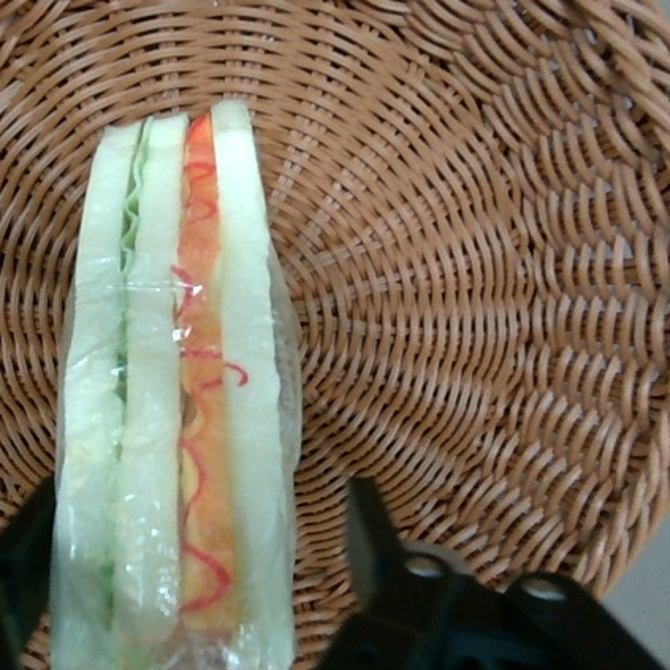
To put the basket at (x=509, y=230) dead centre, is aiming the camera a bit more to the right the correct fix? Yes.
Is there more horizontal room between the sandwich at (x=175, y=406) and the right edge of the photo than between it and the left edge? Yes.
